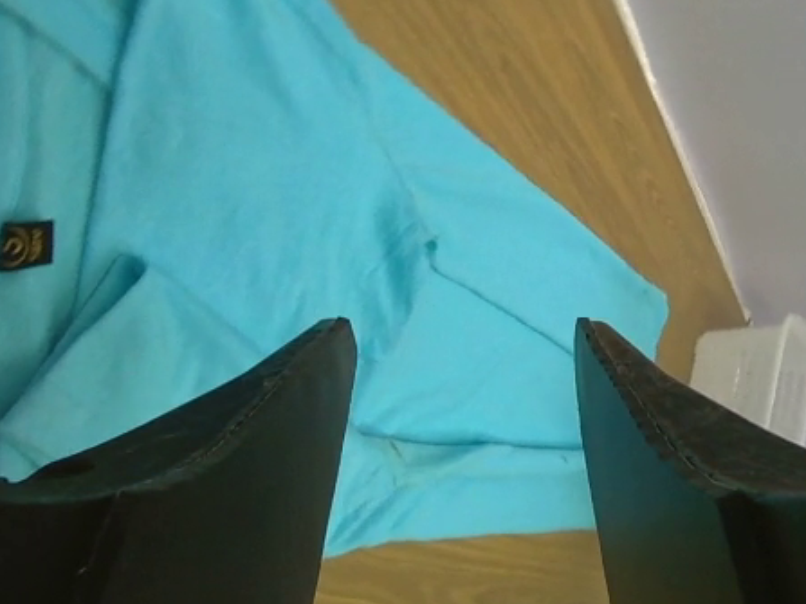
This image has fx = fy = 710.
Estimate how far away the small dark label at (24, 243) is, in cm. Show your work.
Actual size ~ 1.5 cm
Opposite edges: (24, 222), (24, 267)
Apparent size = 267 - 222 = 45 px
Depth = focal length * actual size / apparent size = 710 * 1.5 / 45 = 23.7 cm
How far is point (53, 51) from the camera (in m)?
0.23
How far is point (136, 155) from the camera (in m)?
0.26
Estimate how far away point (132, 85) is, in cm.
25.3
